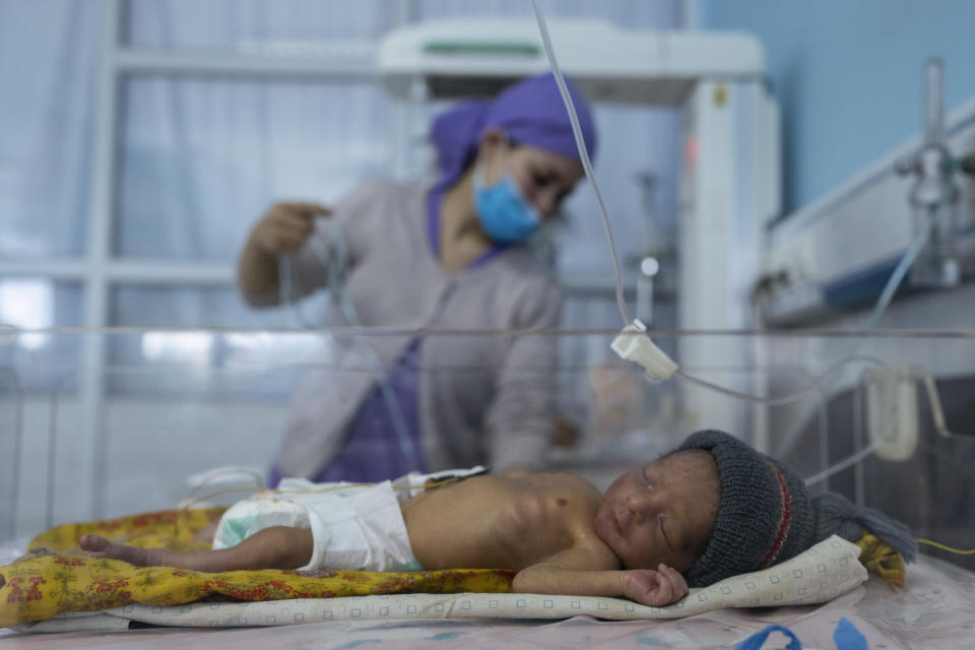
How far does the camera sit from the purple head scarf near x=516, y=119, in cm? Around 164.8 centimeters.
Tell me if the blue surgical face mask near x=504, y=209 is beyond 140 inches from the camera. no
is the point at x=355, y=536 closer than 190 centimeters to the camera yes
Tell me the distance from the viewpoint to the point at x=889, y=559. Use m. Roughly 1.124 meters.
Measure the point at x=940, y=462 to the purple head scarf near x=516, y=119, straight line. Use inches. Roughly 28.8 inches in a straight line.
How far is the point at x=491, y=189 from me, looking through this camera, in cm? Roughly 167.3 centimeters from the viewpoint.
